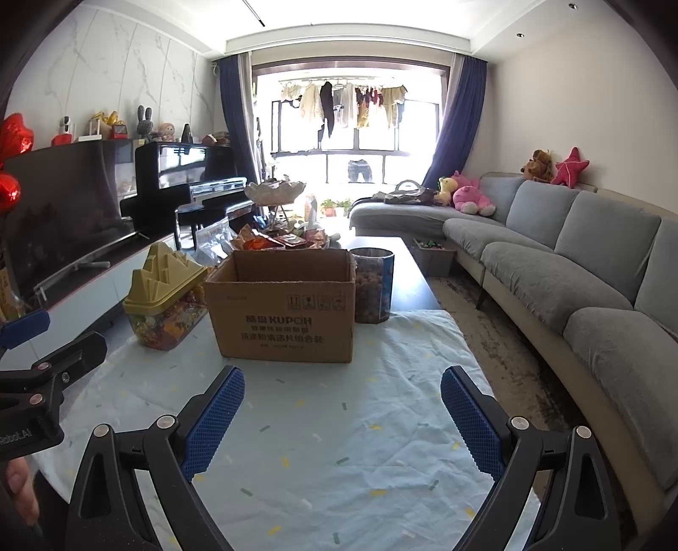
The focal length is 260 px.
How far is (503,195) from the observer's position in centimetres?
190.7

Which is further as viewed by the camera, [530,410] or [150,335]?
[530,410]

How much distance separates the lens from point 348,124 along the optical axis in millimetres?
2915

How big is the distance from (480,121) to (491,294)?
2326 millimetres

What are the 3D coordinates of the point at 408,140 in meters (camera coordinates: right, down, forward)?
(0.949, -2.196, 3.251)

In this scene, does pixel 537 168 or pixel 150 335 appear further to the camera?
pixel 537 168

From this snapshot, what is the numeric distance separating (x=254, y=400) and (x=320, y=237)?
523mm

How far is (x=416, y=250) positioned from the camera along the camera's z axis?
182.3cm

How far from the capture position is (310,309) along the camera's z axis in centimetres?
37.2

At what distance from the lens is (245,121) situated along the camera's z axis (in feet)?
7.368

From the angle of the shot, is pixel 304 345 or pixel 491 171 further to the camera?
pixel 491 171

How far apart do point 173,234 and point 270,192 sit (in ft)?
4.449

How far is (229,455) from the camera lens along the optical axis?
9.98 inches

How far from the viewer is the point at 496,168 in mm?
2308

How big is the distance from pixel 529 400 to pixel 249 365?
97.0cm

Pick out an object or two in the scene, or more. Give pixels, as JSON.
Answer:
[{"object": "clear jar", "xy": [373, 286]}]

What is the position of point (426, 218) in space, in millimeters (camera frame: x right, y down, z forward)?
(649, -570, 1889)

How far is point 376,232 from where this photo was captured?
202.6 cm
